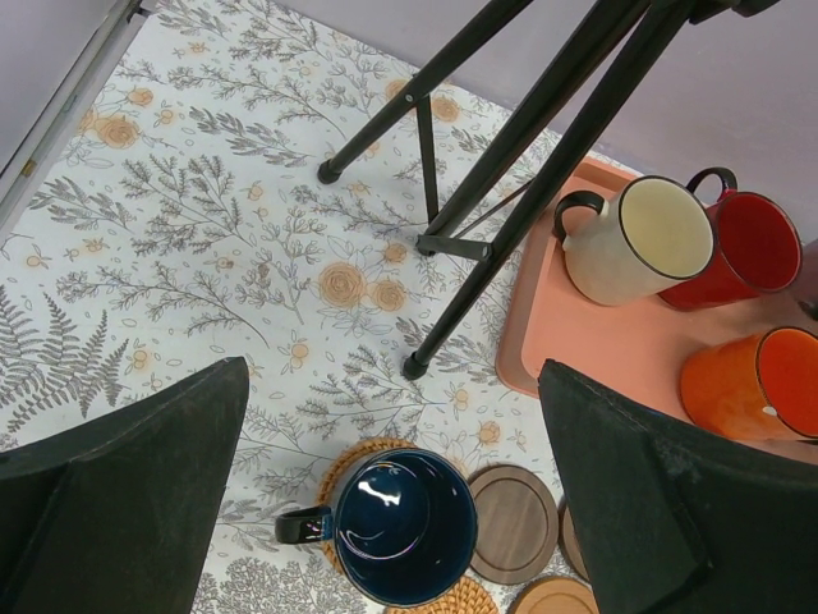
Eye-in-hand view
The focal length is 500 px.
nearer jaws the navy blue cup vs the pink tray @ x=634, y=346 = the navy blue cup
